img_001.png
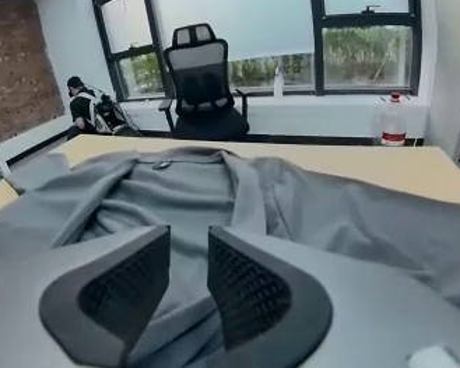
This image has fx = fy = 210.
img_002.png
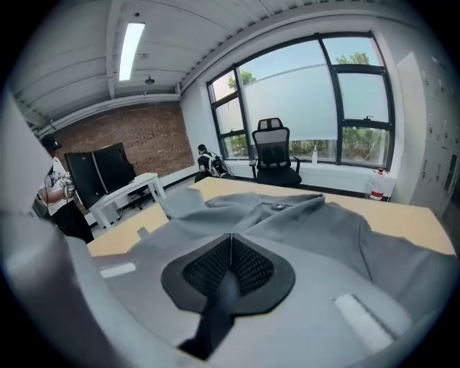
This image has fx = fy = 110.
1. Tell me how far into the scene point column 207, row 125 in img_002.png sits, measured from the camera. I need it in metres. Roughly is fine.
2.4
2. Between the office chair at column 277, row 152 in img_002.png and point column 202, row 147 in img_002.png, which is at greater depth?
point column 202, row 147 in img_002.png
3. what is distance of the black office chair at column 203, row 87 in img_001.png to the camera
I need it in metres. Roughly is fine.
1.5
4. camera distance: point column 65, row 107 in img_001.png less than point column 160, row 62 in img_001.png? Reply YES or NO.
NO
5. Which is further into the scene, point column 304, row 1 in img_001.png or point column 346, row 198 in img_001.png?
point column 304, row 1 in img_001.png
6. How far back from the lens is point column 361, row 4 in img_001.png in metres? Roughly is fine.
1.2
